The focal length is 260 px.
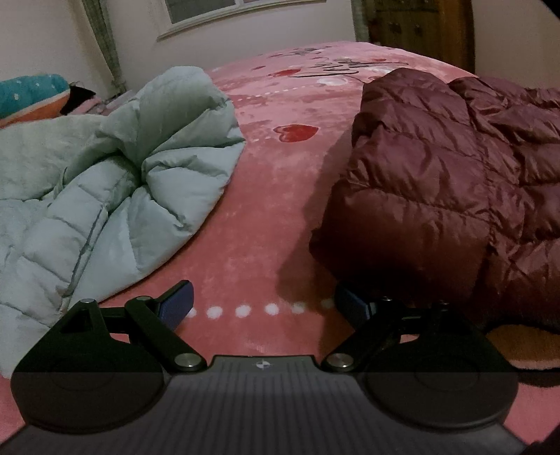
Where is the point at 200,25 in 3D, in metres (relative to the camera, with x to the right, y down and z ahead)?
(-0.599, -1.678, 1.558)

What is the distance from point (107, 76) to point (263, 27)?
1409 millimetres

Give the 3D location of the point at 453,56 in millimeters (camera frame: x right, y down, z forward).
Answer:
(1008, -987, 943)

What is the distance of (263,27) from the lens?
1622 millimetres

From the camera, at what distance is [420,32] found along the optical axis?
1057 mm

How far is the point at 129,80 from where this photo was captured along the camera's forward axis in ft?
5.790

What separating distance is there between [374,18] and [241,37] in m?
1.103

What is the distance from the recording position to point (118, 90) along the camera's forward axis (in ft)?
5.706

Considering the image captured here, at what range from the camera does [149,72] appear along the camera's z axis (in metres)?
1.763

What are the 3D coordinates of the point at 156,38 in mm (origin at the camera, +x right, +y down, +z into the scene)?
(-986, -1628, 1572)

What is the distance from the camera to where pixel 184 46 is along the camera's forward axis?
1664mm

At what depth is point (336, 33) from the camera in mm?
1654

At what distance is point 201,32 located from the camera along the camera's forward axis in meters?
1.600

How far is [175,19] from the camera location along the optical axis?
151.5 centimetres

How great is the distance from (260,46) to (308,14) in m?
0.492
